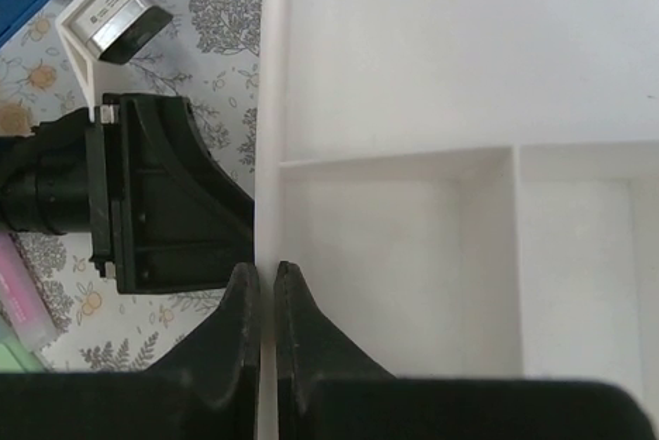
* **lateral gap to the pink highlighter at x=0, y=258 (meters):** left 0.185
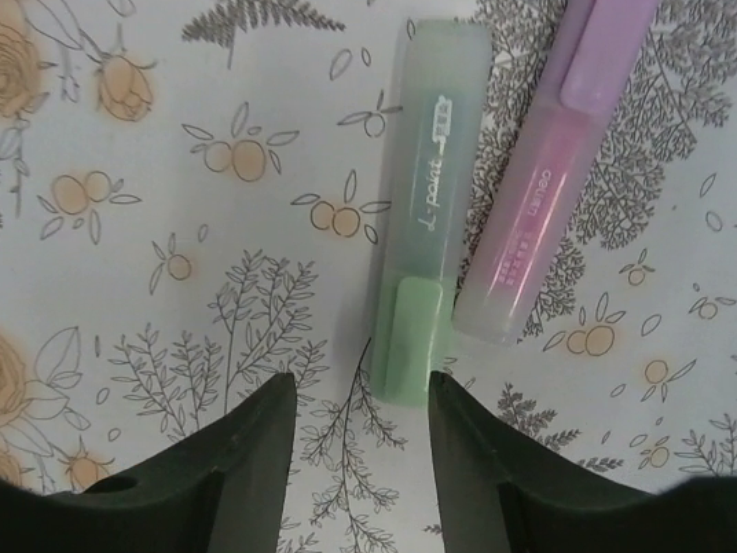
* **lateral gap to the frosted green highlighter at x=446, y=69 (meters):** right 0.025
